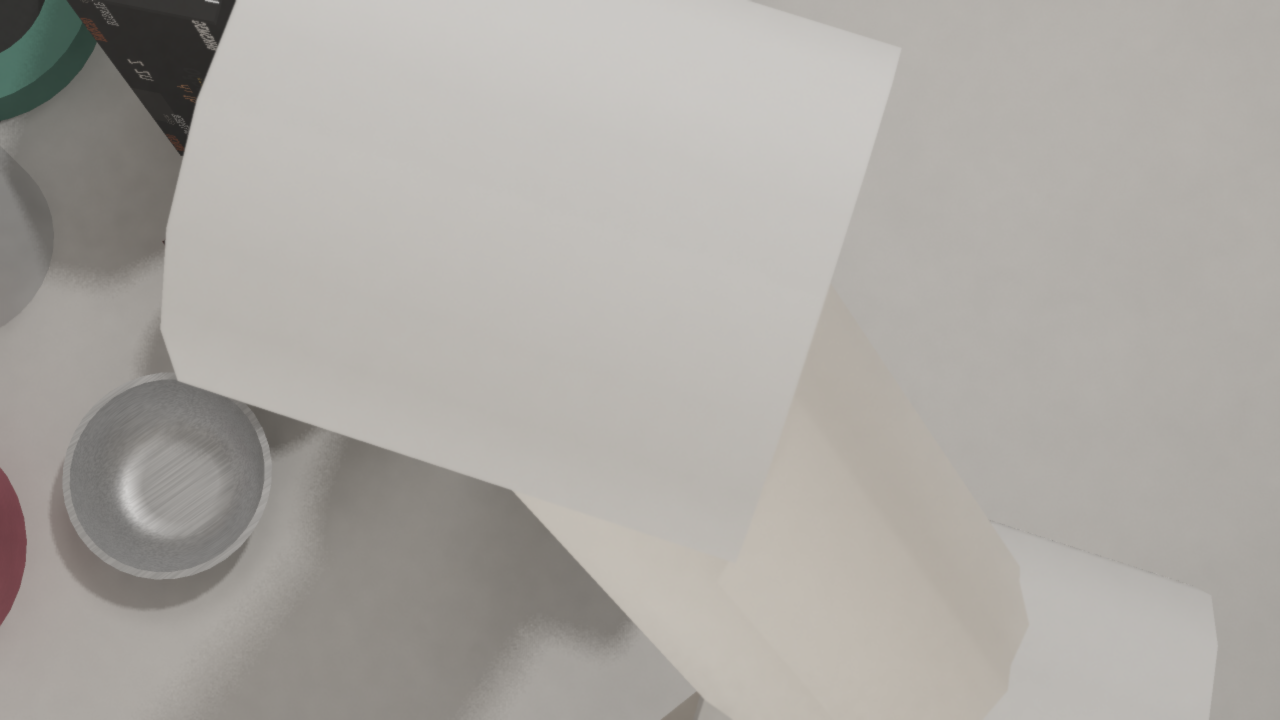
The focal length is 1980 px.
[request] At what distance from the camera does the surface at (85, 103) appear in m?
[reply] 0.884
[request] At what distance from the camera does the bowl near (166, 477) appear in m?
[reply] 0.846
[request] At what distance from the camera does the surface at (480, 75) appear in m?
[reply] 0.354
